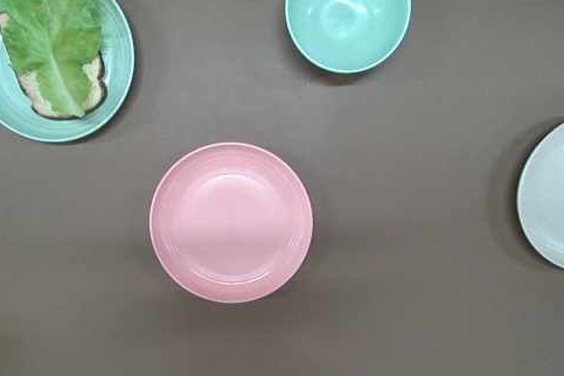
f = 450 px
The pink plate measures 199 mm across.
Measured point to point, the pink plate seen at column 231, row 220 and the green bowl seen at column 348, row 1 are 292 mm apart.
